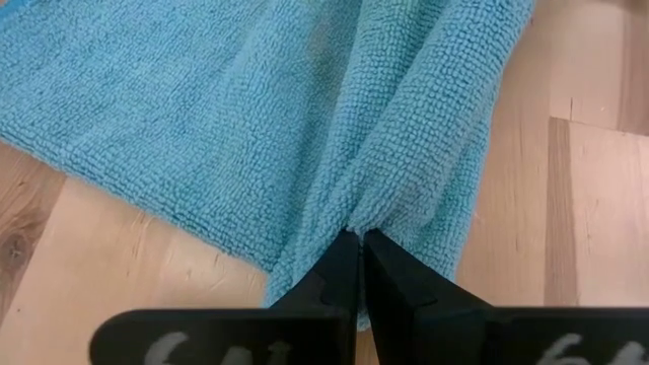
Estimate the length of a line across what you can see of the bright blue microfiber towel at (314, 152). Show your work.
Actual span ≈ 15.2 cm
Opposite edges: (30, 152), (484, 152)
Span in the image = 484 − 30 = 454 px
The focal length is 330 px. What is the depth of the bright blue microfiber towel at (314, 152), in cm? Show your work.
Distance from the camera = focal length × actual span / span in the image = 330 × 15.2 / 454 = 11.0 cm
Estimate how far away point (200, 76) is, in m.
0.120
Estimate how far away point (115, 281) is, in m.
0.108
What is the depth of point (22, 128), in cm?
10.8
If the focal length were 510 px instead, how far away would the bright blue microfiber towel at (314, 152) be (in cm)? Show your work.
Distance from the camera = focal length × actual span / span in the image = 510 × 15.2 / 454 = 17.1 cm
